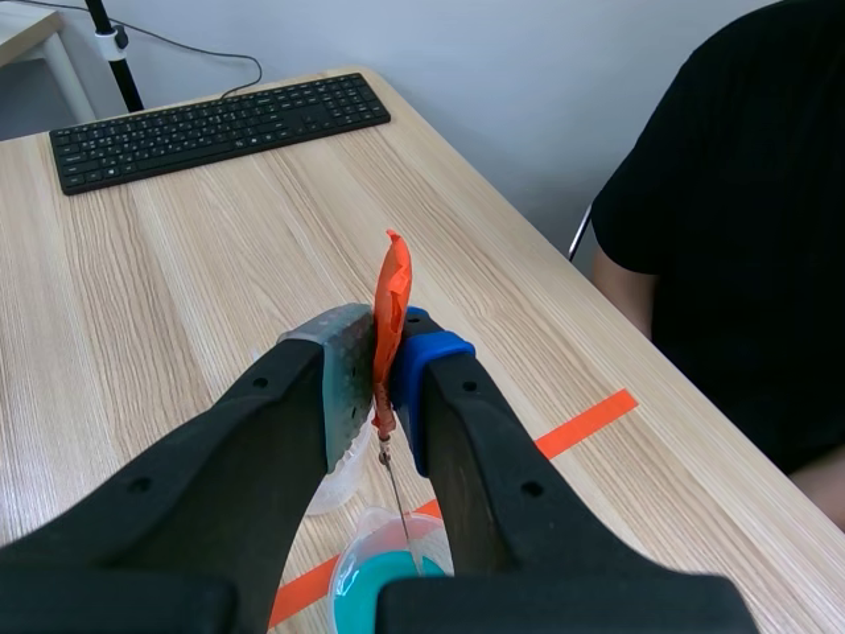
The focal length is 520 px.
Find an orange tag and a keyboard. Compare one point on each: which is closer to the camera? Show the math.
Orange tag: at (394, 278), depth ~ 11.1 cm
Keyboard: at (110, 152), depth ~ 62.7 cm
Depths: 11.1 < 62.7
Closer: orange tag
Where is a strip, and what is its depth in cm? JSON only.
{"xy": [309, 587], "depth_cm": 36.9}
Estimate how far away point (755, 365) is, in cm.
54.6
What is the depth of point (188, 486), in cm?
6.4
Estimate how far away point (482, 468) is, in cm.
7.0
